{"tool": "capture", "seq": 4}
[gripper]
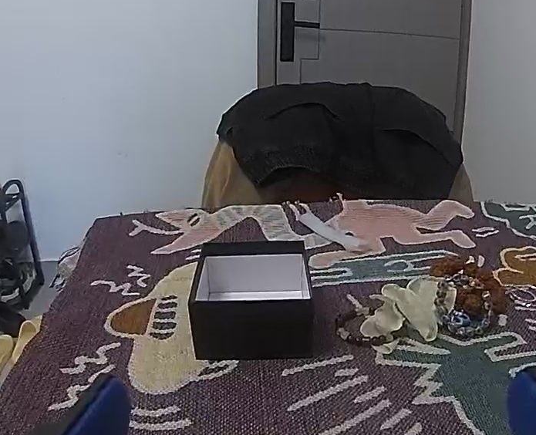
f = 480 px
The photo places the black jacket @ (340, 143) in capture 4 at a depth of 0.9m.
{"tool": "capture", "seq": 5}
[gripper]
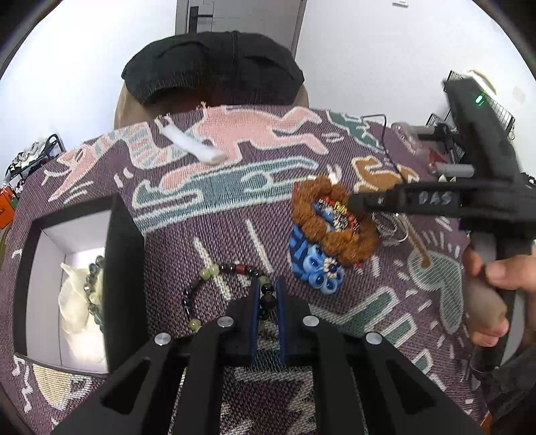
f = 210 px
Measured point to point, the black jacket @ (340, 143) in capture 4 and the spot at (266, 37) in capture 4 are 1.1m apart.
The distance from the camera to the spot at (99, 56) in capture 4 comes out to 1.7m.
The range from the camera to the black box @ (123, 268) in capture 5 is 0.1m.
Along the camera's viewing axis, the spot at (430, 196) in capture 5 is 0.1m out.
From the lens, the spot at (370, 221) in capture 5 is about 0.2m away.
